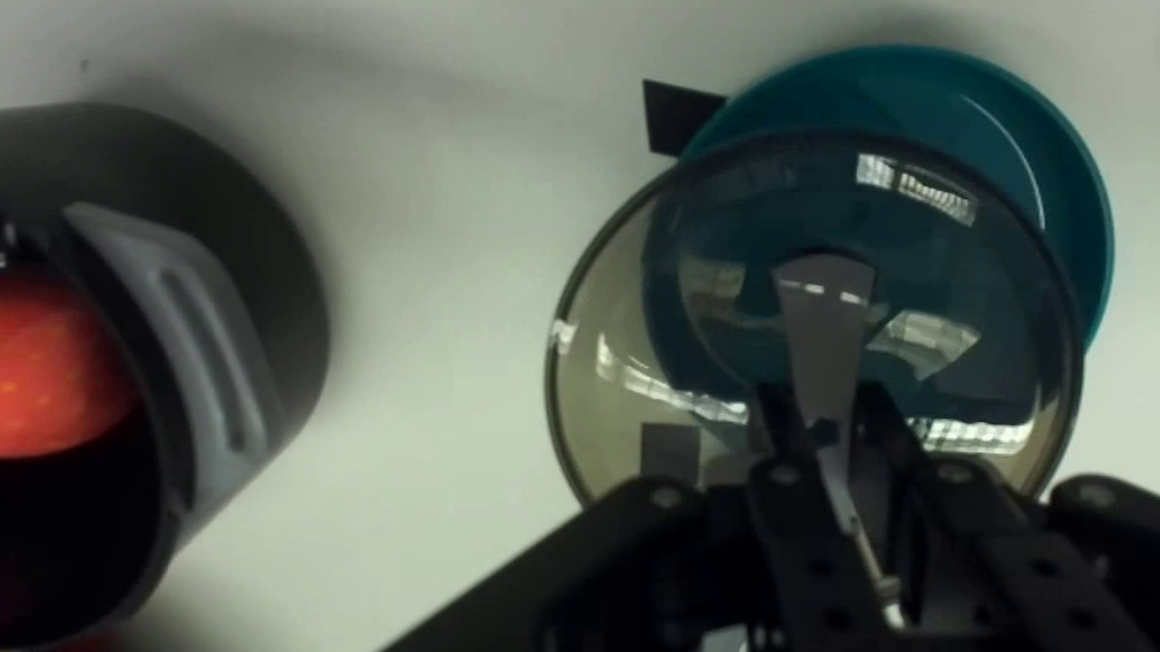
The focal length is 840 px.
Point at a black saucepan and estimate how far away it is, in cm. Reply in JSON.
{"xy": [243, 192], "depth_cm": 22.2}
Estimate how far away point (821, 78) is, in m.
0.20
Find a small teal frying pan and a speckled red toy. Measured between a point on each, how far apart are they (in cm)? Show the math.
Small teal frying pan: pixel (898, 89), depth ≈ 20.2 cm
Speckled red toy: pixel (24, 365), depth ≈ 20.3 cm
Gap across the image ≈ 22.0 cm
Depth gap = 20.3 - 20.2 = 0.1 cm
Total distance = √(gap across the image² + depth gap²) = √(22.0² + 0.1²) = 22.0 cm
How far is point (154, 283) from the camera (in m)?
0.16
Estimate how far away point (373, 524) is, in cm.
27.4
